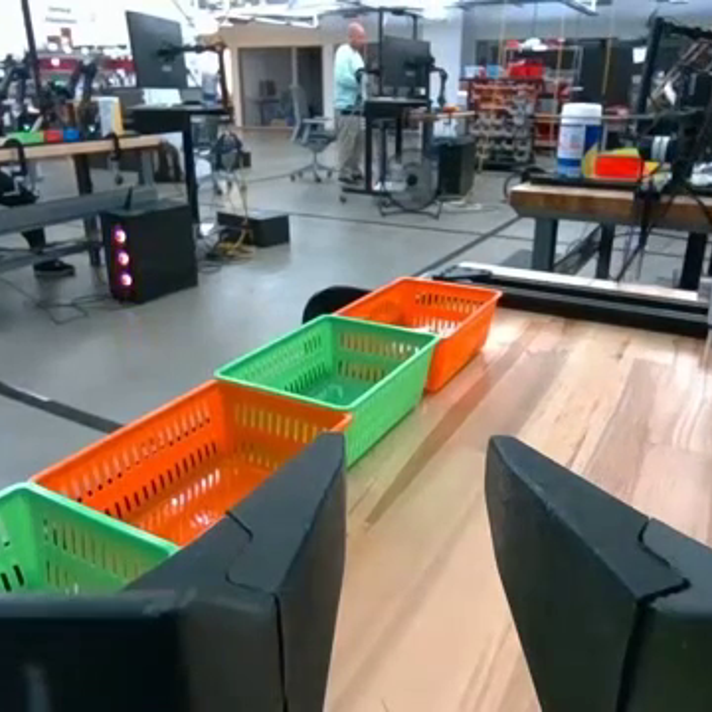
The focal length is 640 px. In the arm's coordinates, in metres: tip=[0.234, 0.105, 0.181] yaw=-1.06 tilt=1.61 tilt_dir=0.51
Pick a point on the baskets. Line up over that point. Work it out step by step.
Baskets: at (323, 366)
Going straight down, the gripper lands: below the image
Gap right in the image ≈ -0.049 m
Gap up in the image ≈ 0.430 m
Image right, in the arm's axes = (cos(yaw), sin(yaw)) = (cos(-1.06), sin(-1.06)) = (0.489, -0.872)
Image up, in the arm's axes = (-sin(yaw), cos(yaw)) = (0.872, 0.489)
Move = gap right · image right + gap up · image up = -0.049 · (0.489, -0.872) + 0.430 · (0.872, 0.489) = (0.351, 0.253) m
Goal = tip + move = (0.234, 0.105) + (0.351, 0.253) = (0.585, 0.358) m
Distance to move = √(0.351² + 0.253²) = 0.433 m
Lined up already (within 0.02 m)? 0.433 ≥ 0.02, so no
